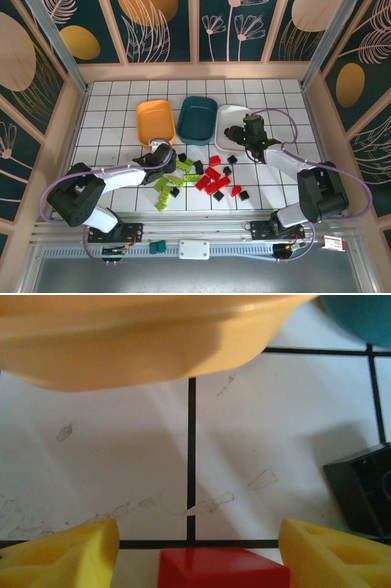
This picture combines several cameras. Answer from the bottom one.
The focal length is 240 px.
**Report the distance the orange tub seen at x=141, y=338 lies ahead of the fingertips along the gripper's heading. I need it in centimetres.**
0.8

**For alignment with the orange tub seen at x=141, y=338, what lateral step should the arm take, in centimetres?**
1.7 left

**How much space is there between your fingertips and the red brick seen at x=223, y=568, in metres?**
0.020

